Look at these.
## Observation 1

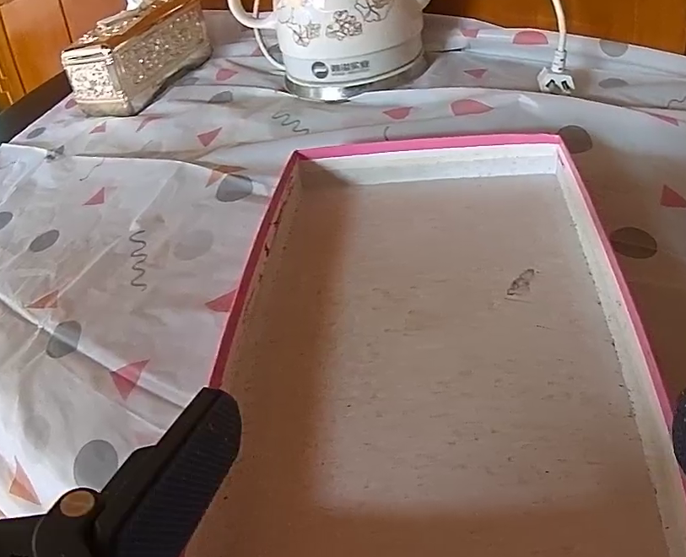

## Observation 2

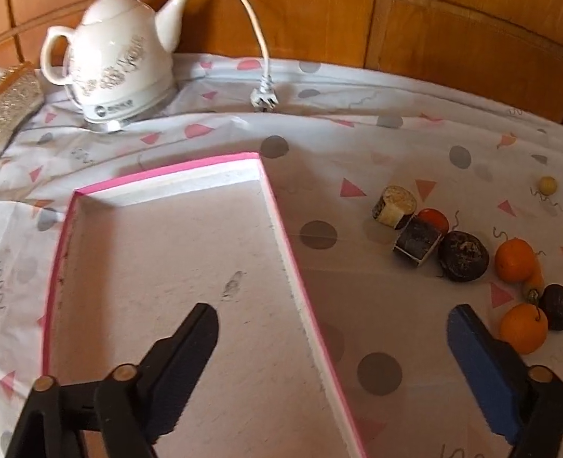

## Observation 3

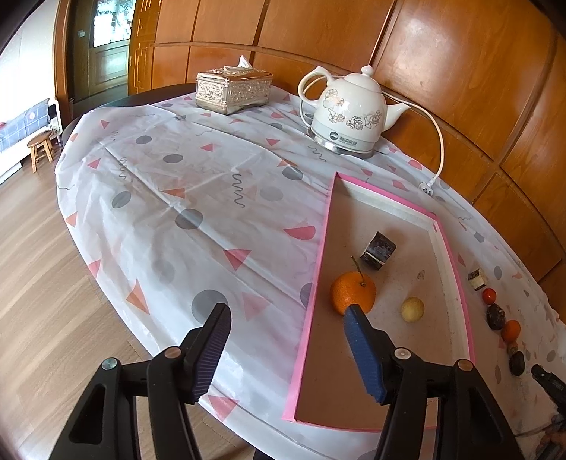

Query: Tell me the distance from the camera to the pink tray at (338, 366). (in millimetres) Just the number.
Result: 154
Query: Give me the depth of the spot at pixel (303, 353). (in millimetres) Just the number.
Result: 131
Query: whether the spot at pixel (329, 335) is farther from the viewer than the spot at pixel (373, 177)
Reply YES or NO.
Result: NO
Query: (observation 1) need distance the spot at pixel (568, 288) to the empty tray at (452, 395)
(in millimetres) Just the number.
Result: 89
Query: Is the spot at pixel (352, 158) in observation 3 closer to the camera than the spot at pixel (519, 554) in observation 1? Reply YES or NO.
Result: NO
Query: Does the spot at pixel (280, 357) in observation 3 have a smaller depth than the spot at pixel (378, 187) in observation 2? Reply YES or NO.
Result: YES
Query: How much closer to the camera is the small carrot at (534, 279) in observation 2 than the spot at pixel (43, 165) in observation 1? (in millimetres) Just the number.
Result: 299
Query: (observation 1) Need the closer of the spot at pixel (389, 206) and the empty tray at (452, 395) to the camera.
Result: empty tray at (452, 395)
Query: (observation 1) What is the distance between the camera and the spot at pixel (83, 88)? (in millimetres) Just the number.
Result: 557
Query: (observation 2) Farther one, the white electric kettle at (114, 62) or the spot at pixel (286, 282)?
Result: white electric kettle at (114, 62)
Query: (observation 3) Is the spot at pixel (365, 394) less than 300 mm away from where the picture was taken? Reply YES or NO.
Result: YES
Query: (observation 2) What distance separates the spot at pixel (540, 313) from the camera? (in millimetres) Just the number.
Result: 174
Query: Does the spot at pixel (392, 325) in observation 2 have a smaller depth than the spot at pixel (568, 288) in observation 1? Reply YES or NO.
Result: YES
